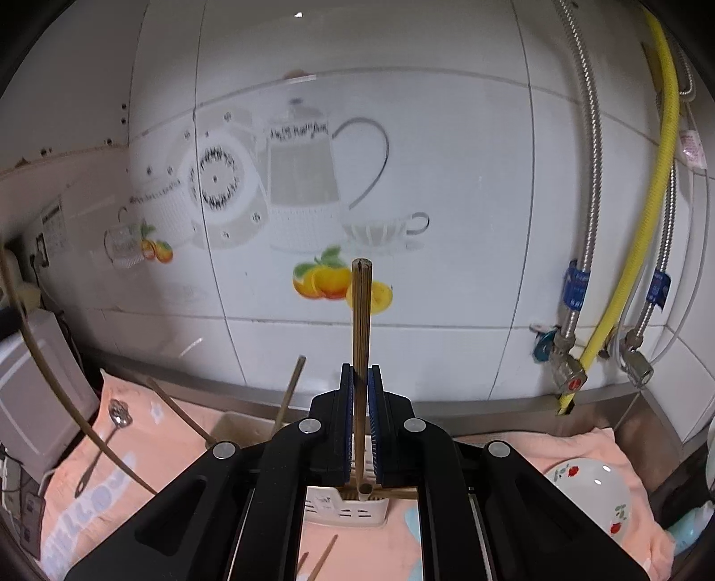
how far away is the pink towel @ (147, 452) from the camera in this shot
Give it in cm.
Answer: 33.2cm.
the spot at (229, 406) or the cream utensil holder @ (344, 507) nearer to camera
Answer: The cream utensil holder @ (344, 507).
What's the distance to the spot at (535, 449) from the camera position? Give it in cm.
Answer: 28.5cm.
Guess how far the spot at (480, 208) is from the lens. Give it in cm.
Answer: 21.6cm.
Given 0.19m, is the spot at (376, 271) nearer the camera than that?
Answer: Nope.
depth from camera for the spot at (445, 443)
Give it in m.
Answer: 0.071m.
